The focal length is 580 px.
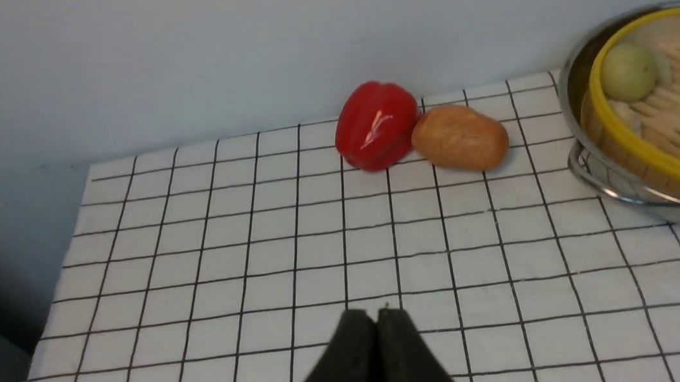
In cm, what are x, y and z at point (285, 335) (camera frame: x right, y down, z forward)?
(-4.6, 12.2, 49.0)

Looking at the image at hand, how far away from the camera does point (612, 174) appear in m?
0.46

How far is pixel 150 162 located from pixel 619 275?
19.35 inches

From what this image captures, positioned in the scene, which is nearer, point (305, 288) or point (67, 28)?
point (305, 288)

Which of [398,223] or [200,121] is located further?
[200,121]

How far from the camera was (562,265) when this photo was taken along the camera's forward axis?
1.571 ft

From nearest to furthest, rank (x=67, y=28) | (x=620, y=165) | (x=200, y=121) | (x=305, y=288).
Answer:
(x=620, y=165), (x=305, y=288), (x=67, y=28), (x=200, y=121)

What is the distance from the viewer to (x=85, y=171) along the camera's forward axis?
0.70 meters

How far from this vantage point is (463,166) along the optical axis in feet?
1.79

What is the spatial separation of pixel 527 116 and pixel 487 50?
83 millimetres

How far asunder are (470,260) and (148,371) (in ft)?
0.95

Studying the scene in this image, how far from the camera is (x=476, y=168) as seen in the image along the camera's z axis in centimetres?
54.6

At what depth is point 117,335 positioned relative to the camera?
1.721ft

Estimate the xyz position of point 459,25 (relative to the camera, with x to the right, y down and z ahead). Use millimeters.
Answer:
(120, -167, 589)

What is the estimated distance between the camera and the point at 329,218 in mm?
562

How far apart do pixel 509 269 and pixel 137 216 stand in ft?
1.24

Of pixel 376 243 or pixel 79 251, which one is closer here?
pixel 376 243

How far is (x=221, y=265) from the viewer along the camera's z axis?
1.809 ft

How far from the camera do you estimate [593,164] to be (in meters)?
0.49

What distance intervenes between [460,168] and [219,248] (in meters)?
0.24

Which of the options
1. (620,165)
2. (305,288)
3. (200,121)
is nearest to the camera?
(620,165)

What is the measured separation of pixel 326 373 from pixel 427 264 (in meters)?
0.43

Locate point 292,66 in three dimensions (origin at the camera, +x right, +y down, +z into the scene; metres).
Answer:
(-0.049, -0.129, 0.611)
